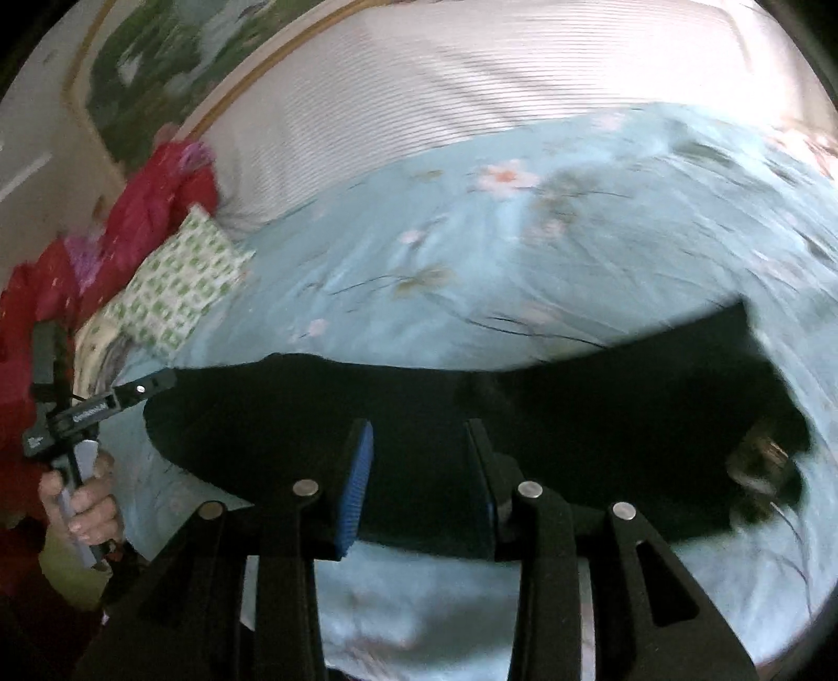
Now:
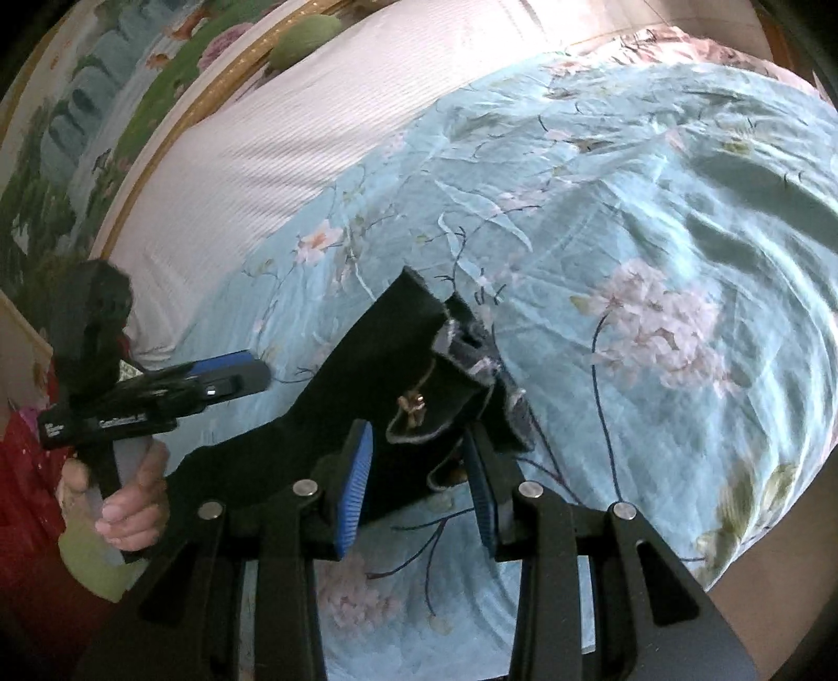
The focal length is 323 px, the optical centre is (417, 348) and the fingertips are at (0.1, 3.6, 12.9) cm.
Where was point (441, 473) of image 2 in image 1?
[746, 513]
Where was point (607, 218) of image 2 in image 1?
out of view
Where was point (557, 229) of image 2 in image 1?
[814, 326]
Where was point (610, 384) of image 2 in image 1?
out of view
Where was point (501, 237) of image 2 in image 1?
[769, 300]
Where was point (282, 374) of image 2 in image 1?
[463, 309]
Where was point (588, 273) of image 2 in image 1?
[831, 382]
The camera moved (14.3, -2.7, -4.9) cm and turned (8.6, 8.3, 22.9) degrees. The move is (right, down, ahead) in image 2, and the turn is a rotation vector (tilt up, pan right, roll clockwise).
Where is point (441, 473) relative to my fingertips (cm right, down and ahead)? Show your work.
Match in image 1: (746, 513)
Lens distortion: too large to triangulate
Depth by eye ~ 12.9 cm
Right of the camera ~ 1.0 cm
Down from the camera ~ 5.3 cm
Offset = (right, down, depth) - fingertips = (1.0, 5.3, 12.9) - (0.1, 3.6, 12.9) = (0.9, 1.7, 0.0) cm
Between the fingers? maybe
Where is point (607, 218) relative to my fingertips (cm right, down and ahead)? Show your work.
Match in image 1: out of view, so can't triangulate
Depth by eye ~ 15.1 cm
Right of the camera ~ 10.9 cm
Down from the camera ~ -7.5 cm
Offset = (right, down, depth) - fingertips = (10.9, -7.5, 15.1) - (0.1, 3.6, 12.9) = (10.8, -11.1, 2.2) cm
Between the fingers? no
